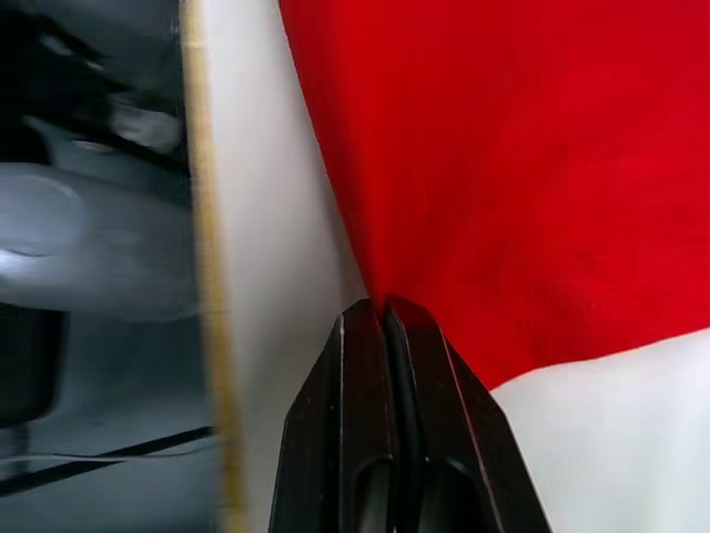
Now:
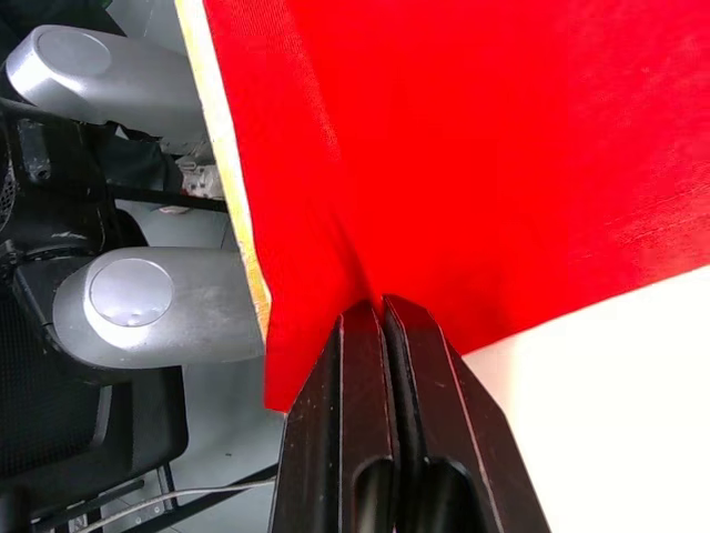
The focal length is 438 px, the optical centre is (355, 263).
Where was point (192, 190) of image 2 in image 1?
[123, 131]
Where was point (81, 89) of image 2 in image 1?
out of view
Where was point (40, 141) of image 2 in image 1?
out of view
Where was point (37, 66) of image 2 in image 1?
out of view
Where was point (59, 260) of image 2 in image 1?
out of view
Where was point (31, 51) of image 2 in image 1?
out of view
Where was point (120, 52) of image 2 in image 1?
out of view
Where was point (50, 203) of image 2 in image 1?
out of view
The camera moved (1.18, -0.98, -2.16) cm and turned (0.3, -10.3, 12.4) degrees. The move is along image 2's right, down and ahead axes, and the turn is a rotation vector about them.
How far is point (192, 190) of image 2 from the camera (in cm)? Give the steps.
Match in image 1: (123, 131)
Lens distortion: small
Without the rotation = (123, 131) rotated by (-0.3, 10.3, -12.4) degrees = (195, 184)
Disparity in y = 184 − 190 = -6 px, too small to triangulate
Depth by eye ≈ 97.9 cm
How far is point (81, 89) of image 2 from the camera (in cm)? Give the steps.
Match in image 1: out of view, so can't triangulate
Depth by eye ≈ 35.5 cm
